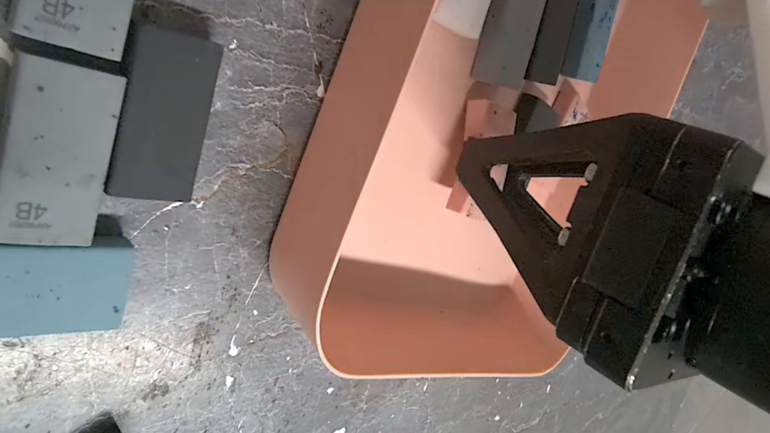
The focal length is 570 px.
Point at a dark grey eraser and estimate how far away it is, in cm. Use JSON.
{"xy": [171, 64], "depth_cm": 15.1}
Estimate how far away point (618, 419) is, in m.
0.507
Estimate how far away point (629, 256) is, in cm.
14.5
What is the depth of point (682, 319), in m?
0.154
